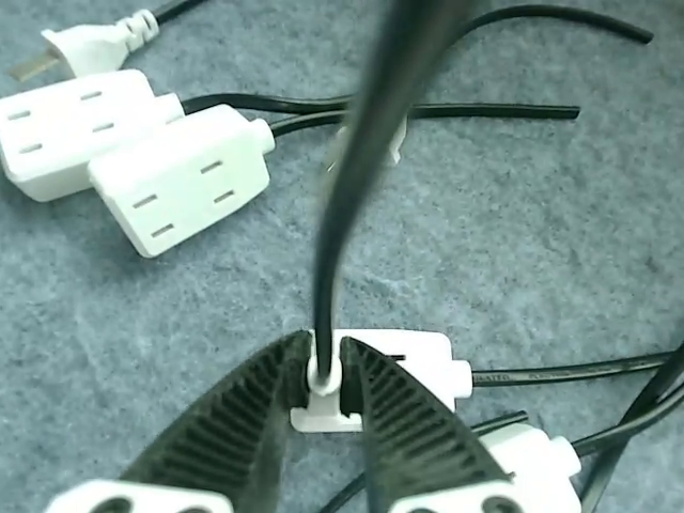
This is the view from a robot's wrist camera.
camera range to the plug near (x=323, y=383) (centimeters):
12.1
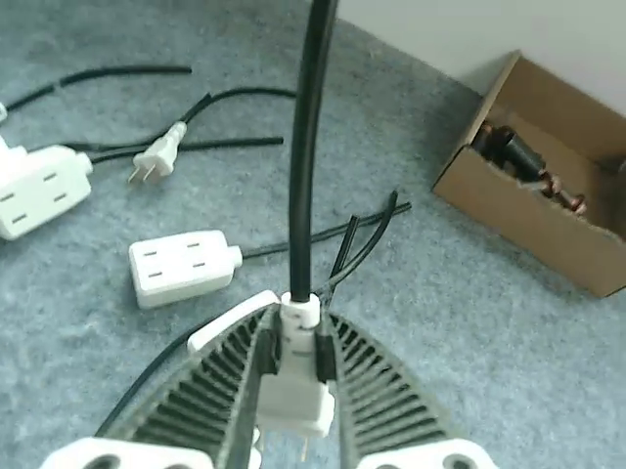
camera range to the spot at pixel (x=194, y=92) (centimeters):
32.1
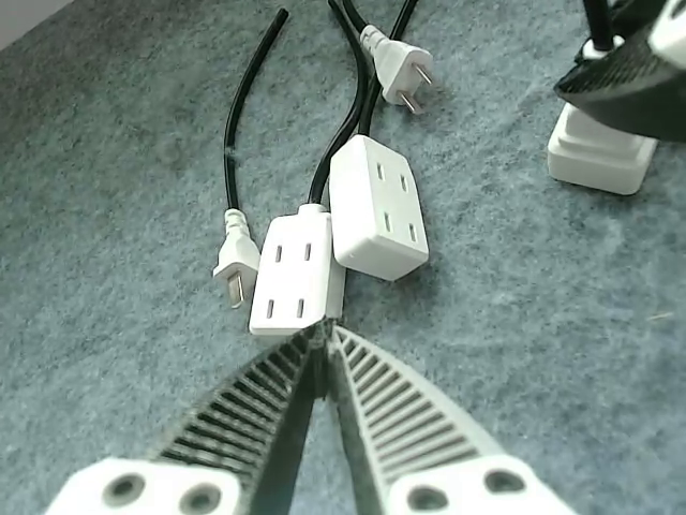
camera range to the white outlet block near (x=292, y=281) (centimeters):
17.5
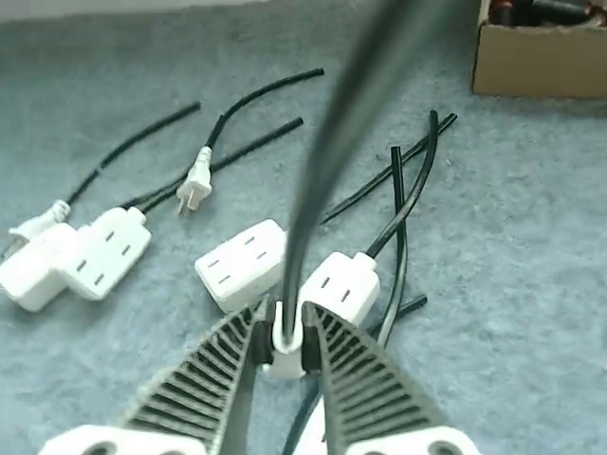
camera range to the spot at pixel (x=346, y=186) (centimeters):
26.4
